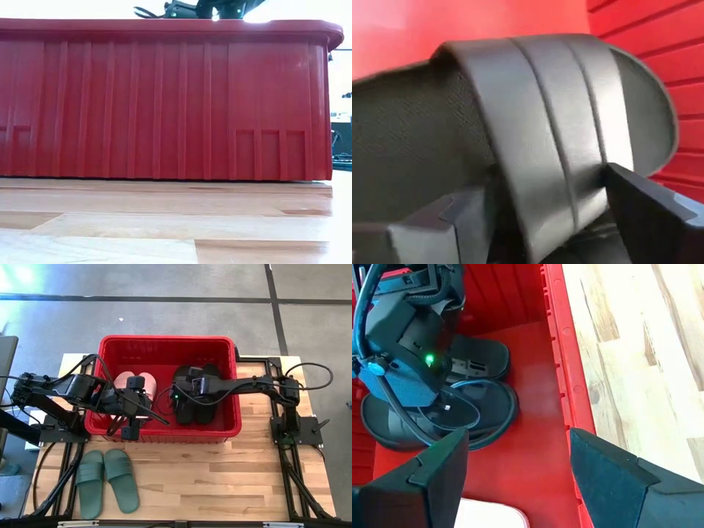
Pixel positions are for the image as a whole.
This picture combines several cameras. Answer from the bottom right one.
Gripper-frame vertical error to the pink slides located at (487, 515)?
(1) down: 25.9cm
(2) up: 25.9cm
(1) down: 25.9cm
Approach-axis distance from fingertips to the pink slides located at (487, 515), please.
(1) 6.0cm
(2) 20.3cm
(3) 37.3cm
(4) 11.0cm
(2) 20.3cm
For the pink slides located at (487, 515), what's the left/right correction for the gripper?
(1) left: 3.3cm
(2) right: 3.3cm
(1) left: 3.3cm
